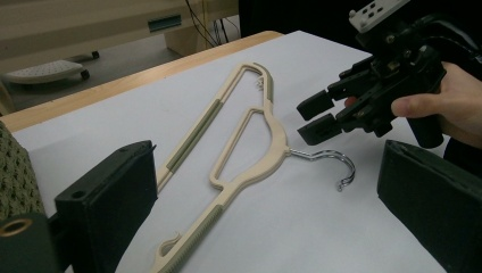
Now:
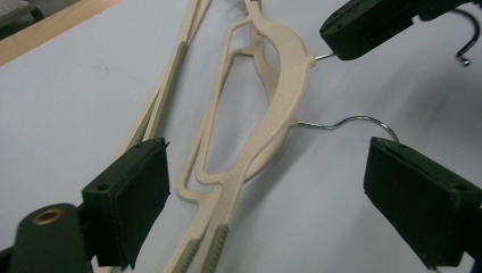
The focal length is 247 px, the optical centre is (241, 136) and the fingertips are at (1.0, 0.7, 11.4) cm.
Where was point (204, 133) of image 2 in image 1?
[222, 157]
